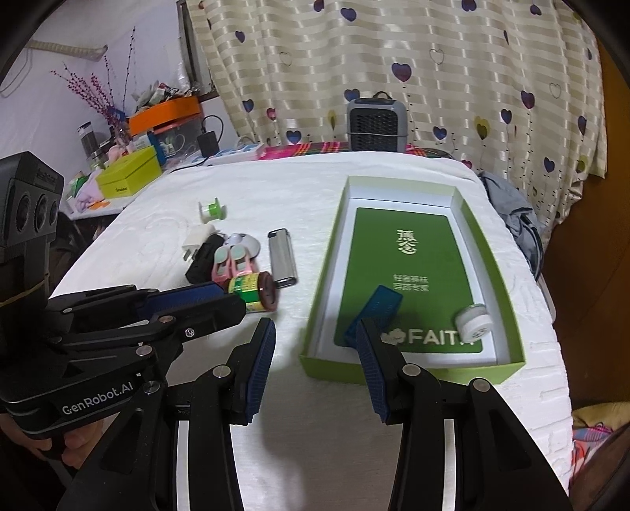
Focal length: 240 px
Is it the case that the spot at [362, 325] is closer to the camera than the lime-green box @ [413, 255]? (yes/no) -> yes
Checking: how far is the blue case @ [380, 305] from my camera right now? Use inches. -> Roughly 6.8 inches.
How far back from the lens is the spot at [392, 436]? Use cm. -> That's 11.6 centimeters.
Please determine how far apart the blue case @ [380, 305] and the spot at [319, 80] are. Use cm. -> Straight line: 70.3 centimeters.
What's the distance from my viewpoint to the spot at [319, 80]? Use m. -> It's about 0.573 meters away.
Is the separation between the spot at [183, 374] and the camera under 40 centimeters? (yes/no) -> yes
